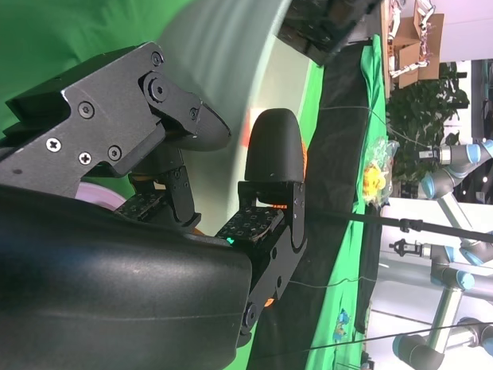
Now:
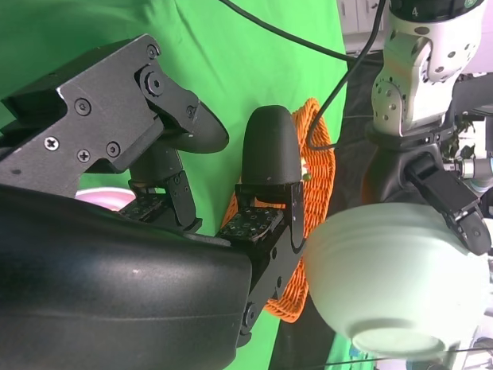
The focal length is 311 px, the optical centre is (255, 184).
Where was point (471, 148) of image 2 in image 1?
[456, 135]
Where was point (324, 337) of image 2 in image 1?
[309, 321]
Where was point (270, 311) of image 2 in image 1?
hidden
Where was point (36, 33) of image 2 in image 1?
out of view
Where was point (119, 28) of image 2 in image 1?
[76, 30]
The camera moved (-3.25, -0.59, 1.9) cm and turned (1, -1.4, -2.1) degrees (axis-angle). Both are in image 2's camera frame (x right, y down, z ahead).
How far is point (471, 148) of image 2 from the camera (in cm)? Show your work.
Same point in image 1: (456, 135)
Lens distortion: small
Without the rotation = (456, 135) rotated by (-1, 1.4, 2.1) degrees = (468, 147)
Disparity in x = 468 - 471 = -3 px, too small to triangulate
Estimated depth ~ 410.4 cm
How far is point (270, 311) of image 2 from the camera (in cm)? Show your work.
Same point in image 1: hidden, so can't triangulate
Estimated depth ~ 38.3 cm
